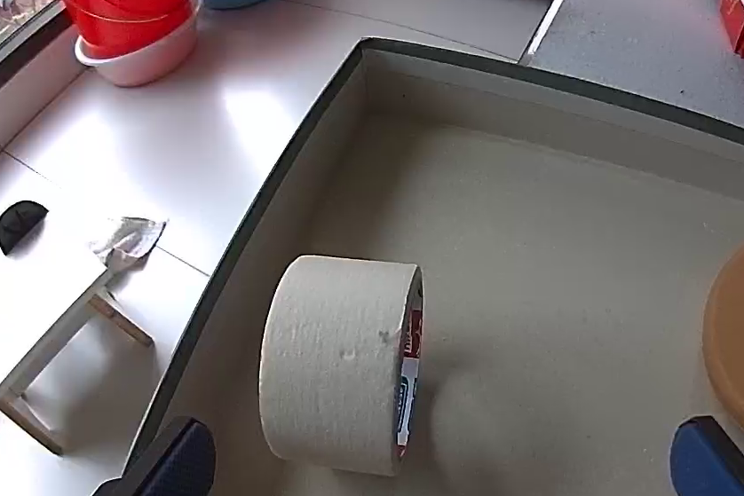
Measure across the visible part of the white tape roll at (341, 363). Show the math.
Real size ~ 4.7 cm
Edges: (330, 467), (349, 258)
Apparent size = sqrt((349 - 330)**2 + (467 - 258)**2) = 210 px
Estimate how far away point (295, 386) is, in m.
0.108
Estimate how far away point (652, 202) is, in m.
0.201
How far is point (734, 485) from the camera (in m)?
0.078
